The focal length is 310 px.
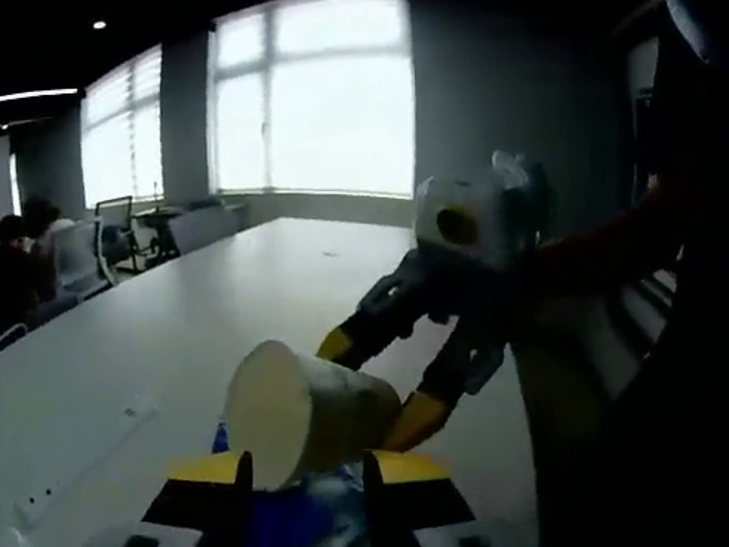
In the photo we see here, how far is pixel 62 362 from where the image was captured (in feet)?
1.512

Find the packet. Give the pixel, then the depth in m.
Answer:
(295, 531), 0.243 m

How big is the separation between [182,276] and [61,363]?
0.542 meters

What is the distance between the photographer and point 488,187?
0.568 feet

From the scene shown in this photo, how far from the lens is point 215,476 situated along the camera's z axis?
2.91 inches

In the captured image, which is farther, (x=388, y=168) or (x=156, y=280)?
(x=388, y=168)

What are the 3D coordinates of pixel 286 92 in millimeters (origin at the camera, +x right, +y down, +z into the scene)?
(-580, -1489, 2206)

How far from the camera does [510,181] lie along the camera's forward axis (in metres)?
0.171

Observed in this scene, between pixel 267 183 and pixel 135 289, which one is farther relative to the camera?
pixel 267 183

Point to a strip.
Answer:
(86,470)

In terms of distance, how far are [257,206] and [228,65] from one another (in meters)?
1.415

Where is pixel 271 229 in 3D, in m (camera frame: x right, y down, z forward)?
(-0.476, -0.236, 1.577)

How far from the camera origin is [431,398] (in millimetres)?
169

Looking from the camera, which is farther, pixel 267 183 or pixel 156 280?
pixel 267 183

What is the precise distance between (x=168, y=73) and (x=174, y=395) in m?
3.328

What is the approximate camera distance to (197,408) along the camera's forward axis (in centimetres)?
42.0

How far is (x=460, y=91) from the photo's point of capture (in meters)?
1.690

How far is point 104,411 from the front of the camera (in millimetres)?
367

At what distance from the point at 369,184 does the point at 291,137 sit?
2.494 feet
